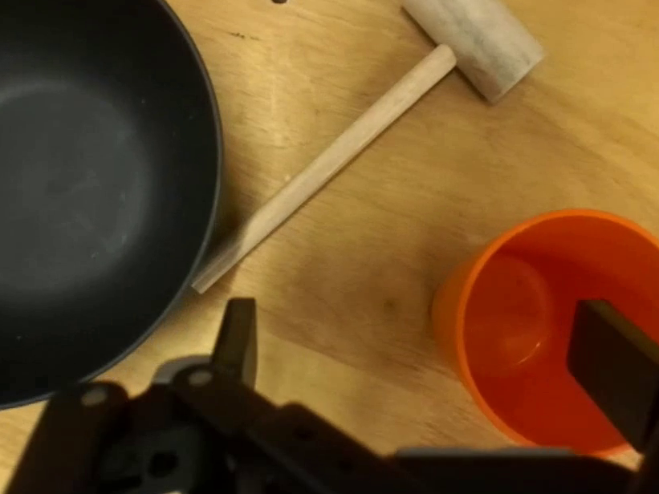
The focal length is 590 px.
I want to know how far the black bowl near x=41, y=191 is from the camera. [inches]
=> 10.5 in
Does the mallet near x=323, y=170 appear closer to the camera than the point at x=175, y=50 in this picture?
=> No
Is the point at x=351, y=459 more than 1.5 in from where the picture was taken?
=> Yes
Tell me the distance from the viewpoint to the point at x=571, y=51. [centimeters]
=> 28.1 cm
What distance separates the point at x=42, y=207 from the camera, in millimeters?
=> 266 mm
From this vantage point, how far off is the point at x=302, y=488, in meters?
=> 0.081 m
